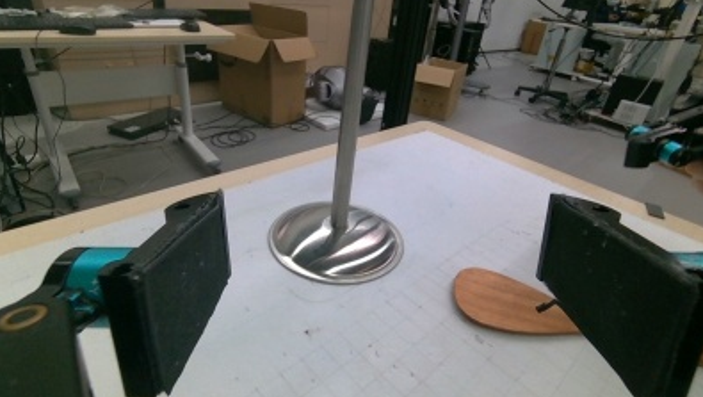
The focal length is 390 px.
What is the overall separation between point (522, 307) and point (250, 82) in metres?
2.266

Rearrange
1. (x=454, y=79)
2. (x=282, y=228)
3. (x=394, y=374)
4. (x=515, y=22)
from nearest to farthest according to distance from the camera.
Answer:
(x=394, y=374) < (x=282, y=228) < (x=454, y=79) < (x=515, y=22)

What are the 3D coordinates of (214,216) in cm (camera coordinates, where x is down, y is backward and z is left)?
(0.4, -9.4, 3.3)

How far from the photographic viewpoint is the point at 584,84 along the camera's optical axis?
4102mm

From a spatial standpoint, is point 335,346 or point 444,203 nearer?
point 335,346

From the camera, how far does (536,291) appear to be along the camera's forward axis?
38.5 centimetres

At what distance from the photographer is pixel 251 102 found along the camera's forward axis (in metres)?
2.398

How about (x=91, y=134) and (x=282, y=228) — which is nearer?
(x=282, y=228)

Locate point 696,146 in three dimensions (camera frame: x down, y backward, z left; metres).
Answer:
(-0.038, -0.289, -0.257)

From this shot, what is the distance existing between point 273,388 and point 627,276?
26.3cm

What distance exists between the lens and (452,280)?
0.396 metres

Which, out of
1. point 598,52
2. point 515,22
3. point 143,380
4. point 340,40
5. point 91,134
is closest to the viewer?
point 143,380

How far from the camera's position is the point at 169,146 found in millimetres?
1997

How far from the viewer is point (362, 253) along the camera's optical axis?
0.408 meters

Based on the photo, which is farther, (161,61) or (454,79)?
(454,79)

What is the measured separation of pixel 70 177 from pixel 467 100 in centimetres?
303.8

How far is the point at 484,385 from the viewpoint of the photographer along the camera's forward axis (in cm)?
29.5

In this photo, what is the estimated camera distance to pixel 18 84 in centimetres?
205.7

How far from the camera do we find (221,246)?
3.83 inches

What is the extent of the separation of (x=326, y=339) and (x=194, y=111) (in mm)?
2487

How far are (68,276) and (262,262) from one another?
0.320 m

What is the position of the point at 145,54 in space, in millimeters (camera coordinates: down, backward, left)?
(-770, -2024, 1103)

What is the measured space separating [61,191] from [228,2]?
5.188ft
